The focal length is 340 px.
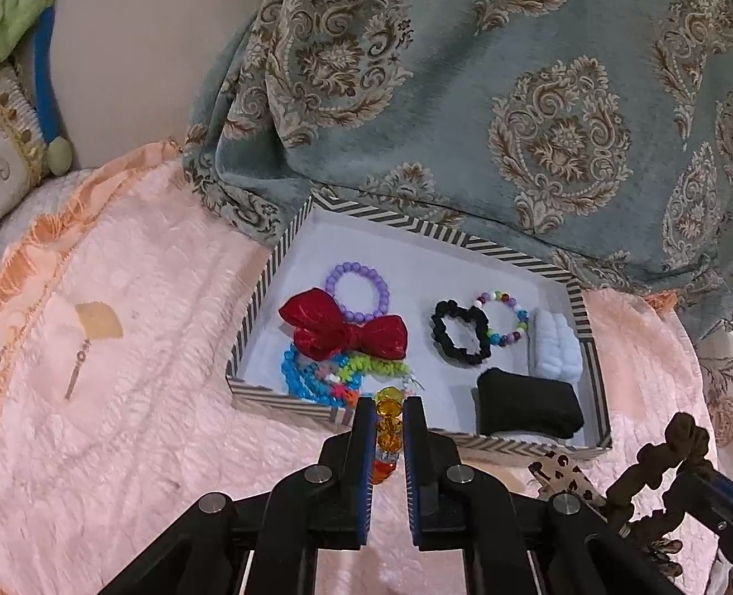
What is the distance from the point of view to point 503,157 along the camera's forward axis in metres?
0.363

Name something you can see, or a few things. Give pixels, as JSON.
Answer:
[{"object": "slippery amber-beaded bracelet", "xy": [388, 419]}]

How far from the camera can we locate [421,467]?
0.255ft

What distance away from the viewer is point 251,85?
32.0cm

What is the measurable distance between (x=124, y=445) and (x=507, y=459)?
0.992 feet

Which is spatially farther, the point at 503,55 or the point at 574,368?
the point at 503,55

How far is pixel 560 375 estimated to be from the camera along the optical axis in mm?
276

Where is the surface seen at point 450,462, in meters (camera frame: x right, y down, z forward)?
(0.022, 0.044, 0.081)

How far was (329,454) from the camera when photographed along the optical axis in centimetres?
9.0

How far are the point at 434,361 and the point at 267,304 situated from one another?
0.154 m

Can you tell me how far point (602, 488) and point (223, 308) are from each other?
38.7 cm

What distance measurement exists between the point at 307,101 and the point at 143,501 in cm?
41.1

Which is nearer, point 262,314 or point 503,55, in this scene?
point 262,314

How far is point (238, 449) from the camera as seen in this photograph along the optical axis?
8.33 inches

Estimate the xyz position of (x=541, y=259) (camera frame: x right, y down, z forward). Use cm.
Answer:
(20.4, -4.7, 36.4)

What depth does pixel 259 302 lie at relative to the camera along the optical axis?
27.3 cm

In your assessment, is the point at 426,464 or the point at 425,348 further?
the point at 425,348

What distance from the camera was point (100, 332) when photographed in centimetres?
24.8
